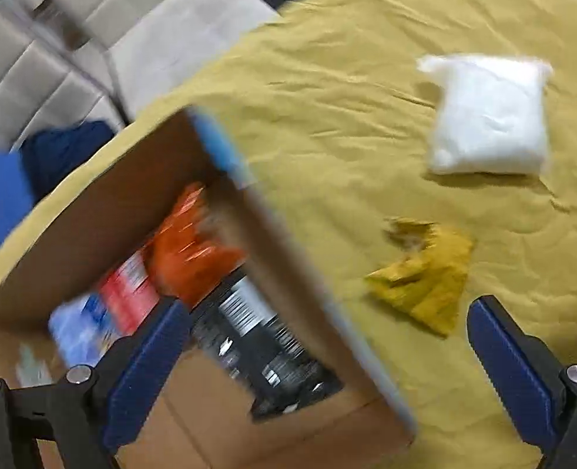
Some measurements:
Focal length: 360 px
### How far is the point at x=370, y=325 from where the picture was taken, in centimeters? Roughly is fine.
31 cm from the camera.

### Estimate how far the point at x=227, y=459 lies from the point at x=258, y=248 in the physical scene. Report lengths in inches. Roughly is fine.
Somewhere around 9 in.

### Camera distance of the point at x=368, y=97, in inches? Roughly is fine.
Somewhere near 13 in.

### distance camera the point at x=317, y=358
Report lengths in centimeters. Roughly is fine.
It's about 30 cm away.

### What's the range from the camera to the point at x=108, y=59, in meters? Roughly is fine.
It's about 0.83 m away.

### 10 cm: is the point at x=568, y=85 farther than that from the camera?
Yes

